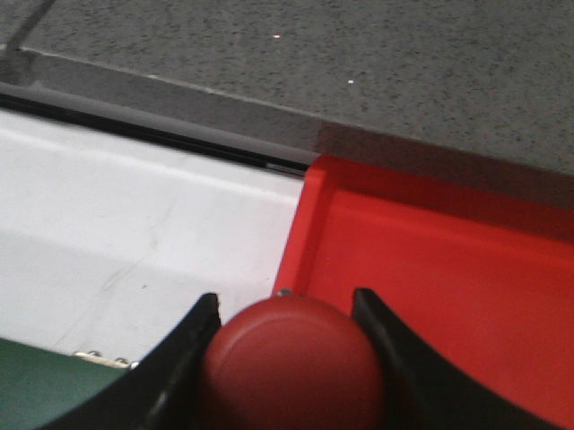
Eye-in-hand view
What distance separates the point at [181, 131] from the camera? Use a full sentence.
Answer: As far as I can tell, the point at [181, 131] is 14.5 in from the camera.
What distance separates the point at [68, 400] from the camera? Use a full sentence.
Answer: As far as I can tell, the point at [68, 400] is 8.8 in from the camera.
What distance separates the point at [327, 385] from the camera? Use a full sentence.
Answer: As far as I can tell, the point at [327, 385] is 3.3 in from the camera.
